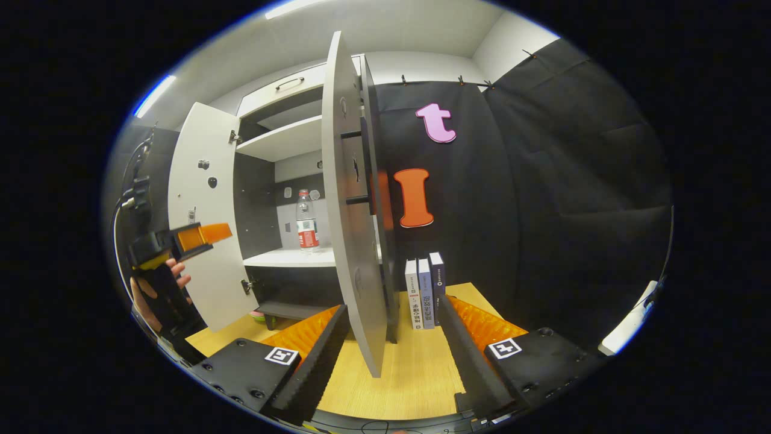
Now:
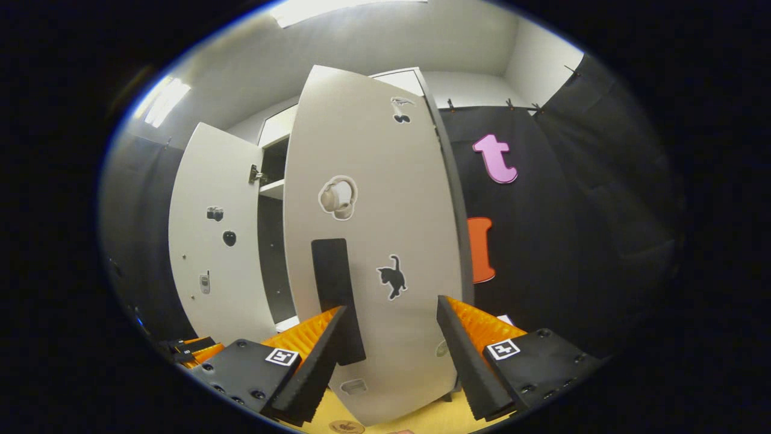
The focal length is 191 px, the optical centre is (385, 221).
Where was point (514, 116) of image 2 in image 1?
[462, 89]
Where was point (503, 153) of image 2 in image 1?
[444, 118]
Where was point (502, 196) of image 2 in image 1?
[439, 153]
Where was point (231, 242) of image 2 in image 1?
[213, 185]
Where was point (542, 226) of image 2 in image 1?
[478, 181]
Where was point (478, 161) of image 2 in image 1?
[419, 124]
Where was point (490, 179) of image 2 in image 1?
[429, 139]
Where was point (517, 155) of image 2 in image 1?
[458, 120]
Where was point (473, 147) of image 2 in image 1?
[416, 113]
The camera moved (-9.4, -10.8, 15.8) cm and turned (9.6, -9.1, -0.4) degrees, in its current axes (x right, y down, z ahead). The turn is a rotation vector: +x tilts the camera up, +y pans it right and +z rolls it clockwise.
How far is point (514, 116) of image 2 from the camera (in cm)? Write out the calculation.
In image 1: (462, 89)
Lens distortion: too large to triangulate
Estimated depth ≈ 72.1 cm
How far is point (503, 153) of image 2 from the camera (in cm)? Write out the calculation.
In image 1: (444, 118)
Lens distortion: too large to triangulate
Estimated depth ≈ 71.4 cm
